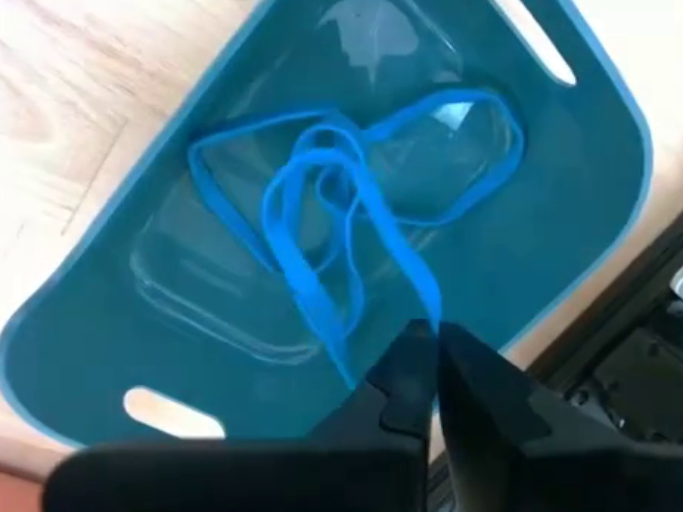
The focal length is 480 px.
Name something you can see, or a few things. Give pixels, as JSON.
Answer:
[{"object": "blue rubber band", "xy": [348, 210]}]

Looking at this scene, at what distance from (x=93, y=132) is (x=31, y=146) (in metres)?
0.02

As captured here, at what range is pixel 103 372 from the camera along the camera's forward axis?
14.3cm

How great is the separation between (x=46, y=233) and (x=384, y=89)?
118mm

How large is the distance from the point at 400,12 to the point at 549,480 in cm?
13.3

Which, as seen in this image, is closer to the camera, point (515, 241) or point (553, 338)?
point (515, 241)

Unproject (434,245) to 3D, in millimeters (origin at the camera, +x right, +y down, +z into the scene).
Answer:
(34, -4, 173)

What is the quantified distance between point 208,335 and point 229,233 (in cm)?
4.1

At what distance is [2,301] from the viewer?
0.568 ft

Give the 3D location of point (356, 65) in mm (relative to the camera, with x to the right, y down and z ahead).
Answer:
(5, -58, 147)

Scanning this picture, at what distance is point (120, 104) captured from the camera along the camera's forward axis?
0.15 metres

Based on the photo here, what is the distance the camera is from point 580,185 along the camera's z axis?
0.430 ft

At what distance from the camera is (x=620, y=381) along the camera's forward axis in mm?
174

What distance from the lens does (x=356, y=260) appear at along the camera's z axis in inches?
6.90

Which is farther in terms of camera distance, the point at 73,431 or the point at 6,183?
the point at 6,183

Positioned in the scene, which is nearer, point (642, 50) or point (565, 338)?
point (642, 50)

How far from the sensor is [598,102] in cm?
11.0

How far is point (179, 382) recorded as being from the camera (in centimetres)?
16.3
